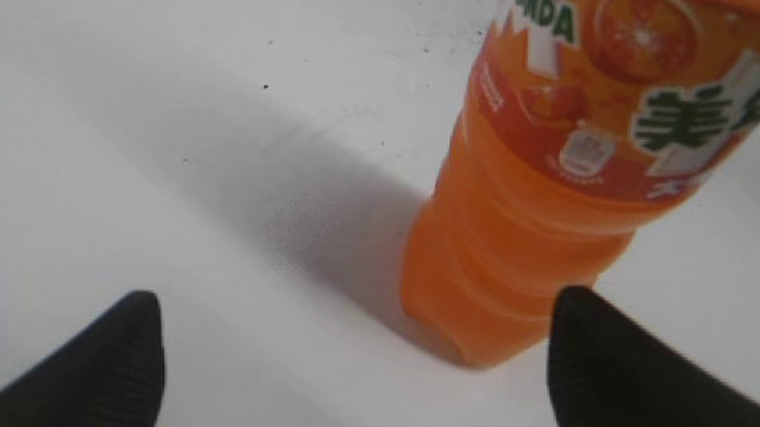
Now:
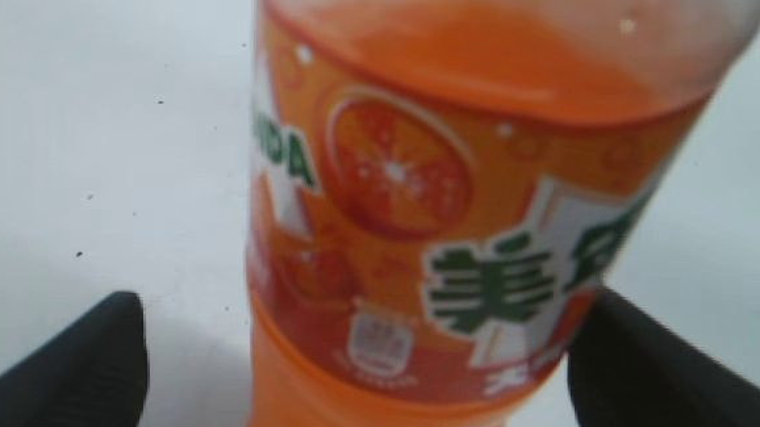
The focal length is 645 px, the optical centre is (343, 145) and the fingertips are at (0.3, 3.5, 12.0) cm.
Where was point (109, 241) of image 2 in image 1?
[287, 80]
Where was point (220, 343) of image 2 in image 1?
[376, 169]
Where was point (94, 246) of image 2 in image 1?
[276, 82]
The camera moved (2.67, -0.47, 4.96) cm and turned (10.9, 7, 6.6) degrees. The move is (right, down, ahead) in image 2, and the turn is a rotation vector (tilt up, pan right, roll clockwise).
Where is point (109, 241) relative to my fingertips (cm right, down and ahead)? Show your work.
Same point in image 1: (287, 80)
Lens distortion: small
Without the rotation = (287, 80) rotated by (-10.9, -7, -6.6) degrees = (206, 215)
Shift in x = 206 - 109 = 97 px
Pixels from centre = 206 - 343 = -137 px
Depth = (focal length * move right - pixels from centre * move ahead) / shift = (645 * 2.67 - (-137) * 4.96) / 97 = (1722.15 - (-679.52)) / 97 = 2401.67 / 97 = 24.8 cm
Right of the camera = (x - centre x) * depth / focal length = (109 - 343) * 24.8 / 645 = -9.0 cm
Down from the camera = (y - centre y) * depth / focal length = (241 - 145) * 24.8 / 645 = 3.7 cm
From the fingertips = (right, down, depth) - fingertips = (-9.0, 3.7, 24.8) - (0.3, 3.5, 12.0) = (-9.3, 0.2, 12.8) cm
If I closed now, would that point be between the fingertips? no
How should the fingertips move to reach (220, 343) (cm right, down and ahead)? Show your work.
Same point in image 1: (376, 169)
Lens distortion: small
Without the rotation = (376, 169) rotated by (-10.9, -7, -6.6) degrees = (307, 295)
Shift in x = 307 - 220 = 87 px
Pixels from centre = 307 - 343 = -36 px
Depth = (focal length * move right - pixels from centre * move ahead) / shift = (645 * 2.67 - (-36) * 4.96) / 87 = (1722.15 - (-178.56)) / 87 = 1900.71 / 87 = 21.8 cm
Right of the camera = (x - centre x) * depth / focal length = (220 - 343) * 21.8 / 645 = -4.2 cm
Down from the camera = (y - centre y) * depth / focal length = (343 - 145) * 21.8 / 645 = 6.7 cm
From the fingertips = (right, down, depth) - fingertips = (-4.2, 6.7, 21.8) - (0.3, 3.5, 12.0) = (-4.5, 3.2, 9.8) cm
If I closed now, would that point be between the fingertips? no
